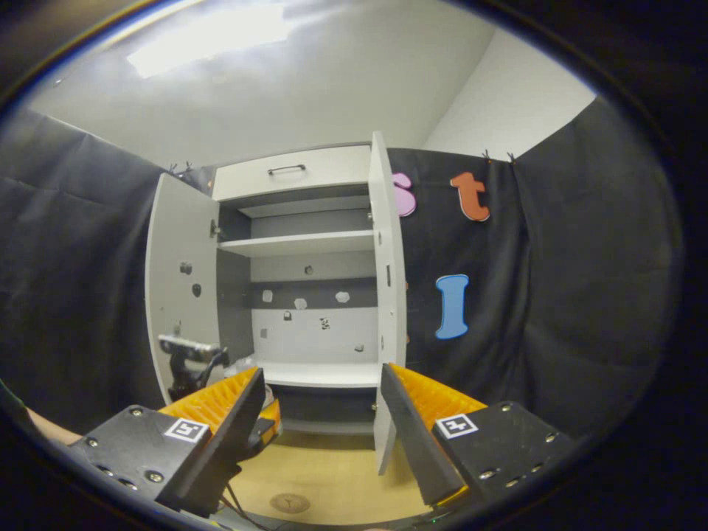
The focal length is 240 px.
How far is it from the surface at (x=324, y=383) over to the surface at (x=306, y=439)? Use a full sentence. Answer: The Euclidean distance from the surface at (x=324, y=383) to the surface at (x=306, y=439) measures 12.7in.
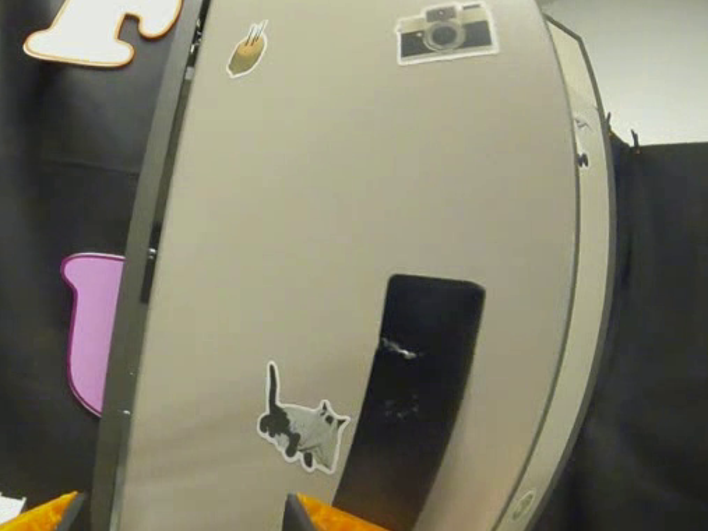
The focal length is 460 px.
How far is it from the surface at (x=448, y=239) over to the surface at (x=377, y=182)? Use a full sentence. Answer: The Euclidean distance from the surface at (x=448, y=239) to the surface at (x=377, y=182) measures 1.6in.
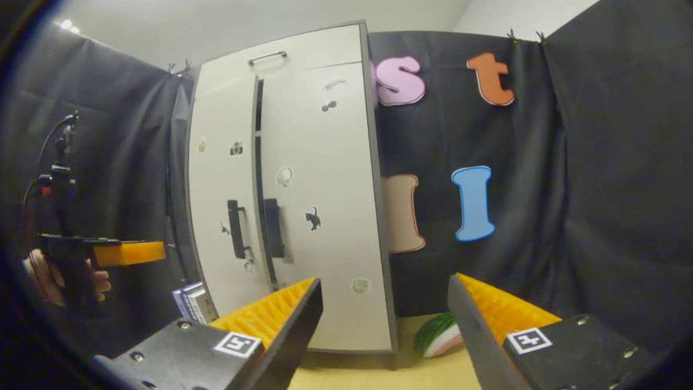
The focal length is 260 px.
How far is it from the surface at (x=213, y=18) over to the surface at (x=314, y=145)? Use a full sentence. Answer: The Euclidean distance from the surface at (x=213, y=18) to the surface at (x=314, y=145) measures 92.2in.
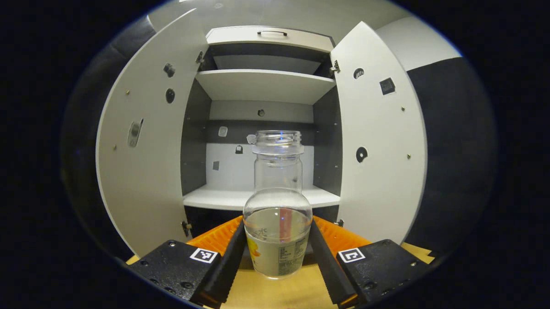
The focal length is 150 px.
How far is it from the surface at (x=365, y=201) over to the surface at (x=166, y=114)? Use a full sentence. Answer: The Euclidean distance from the surface at (x=365, y=201) to the surface at (x=166, y=114) measures 19.5in.
